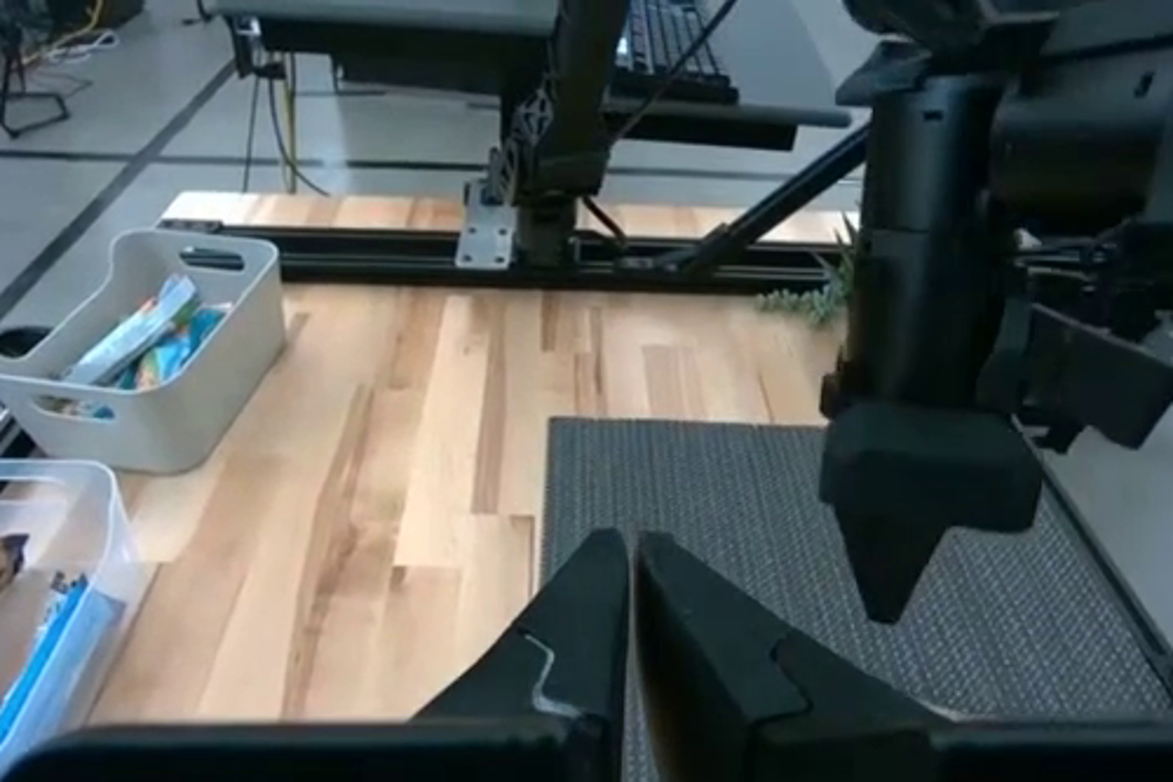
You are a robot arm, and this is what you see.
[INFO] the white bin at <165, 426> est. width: 8.6 inches
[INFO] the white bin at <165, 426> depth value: 19.5 inches
